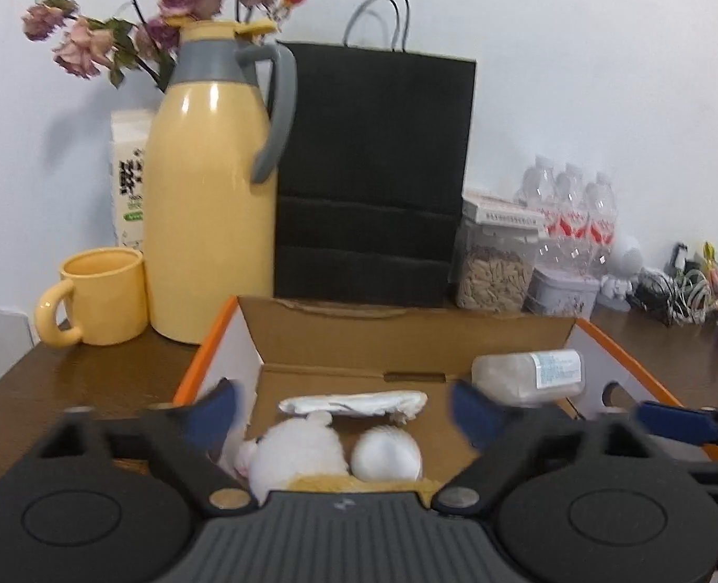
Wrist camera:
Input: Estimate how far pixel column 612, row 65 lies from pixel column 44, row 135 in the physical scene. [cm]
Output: Roughly 104.0 cm
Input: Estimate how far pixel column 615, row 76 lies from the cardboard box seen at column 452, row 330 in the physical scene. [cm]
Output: Roughly 59.3 cm
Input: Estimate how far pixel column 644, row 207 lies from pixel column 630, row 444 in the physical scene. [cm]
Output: Roughly 75.0 cm
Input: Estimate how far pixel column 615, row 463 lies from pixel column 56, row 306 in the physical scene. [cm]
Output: Roughly 39.4 cm
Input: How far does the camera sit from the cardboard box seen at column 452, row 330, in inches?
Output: Roughly 13.3 in
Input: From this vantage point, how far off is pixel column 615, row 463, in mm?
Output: Roughly 62 mm
